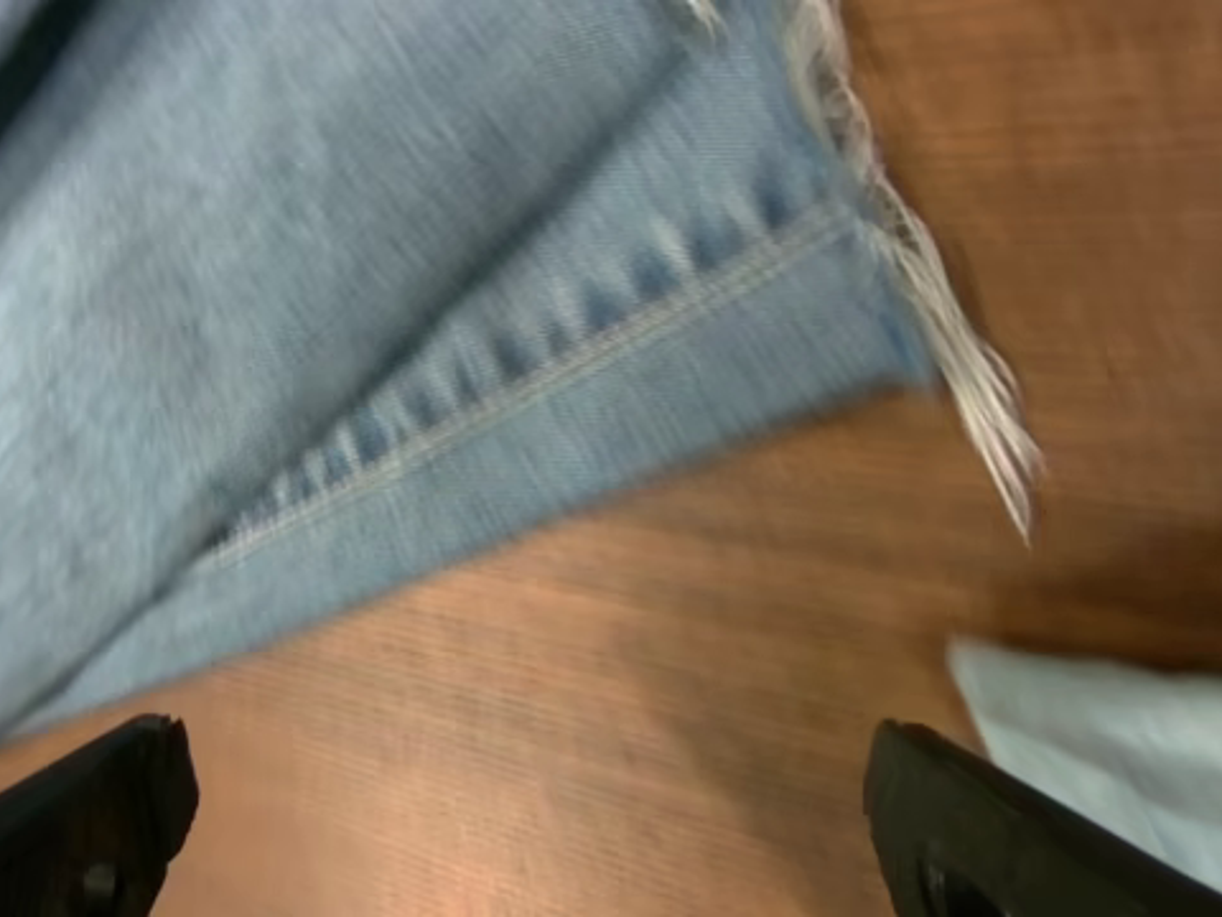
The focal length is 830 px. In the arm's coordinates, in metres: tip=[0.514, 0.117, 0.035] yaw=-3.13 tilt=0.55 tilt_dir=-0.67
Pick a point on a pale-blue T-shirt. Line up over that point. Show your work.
Pale-blue T-shirt: pixel (1174, 727)
Spot straight below the gripper: (646, 649)
Gap right in the image ≈ 0.069 m
Gap up in the image ≈ 0.001 m
Image right, in the arm's axes = (cos(yaw), sin(yaw)) = (cos(-3.13), sin(-3.13)) = (-1.000, -0.012)
Image up, in the arm's axes = (-sin(yaw), cos(yaw)) = (0.012, -1.000)
Move = gap right × image right + gap up × image up = 0.069 × (-1.000, -0.012) + 0.001 × (0.012, -1.000) = (-0.069, -0.002) m
Goal = tip + move = (0.514, 0.117) + (-0.069, -0.002) = (0.445, 0.115) m
Length of the move = √((-0.069)² + (-0.002)²) = 0.069 m
Lined up to begin with (within 0.02 m)? 0.069 ≥ 0.02, so no
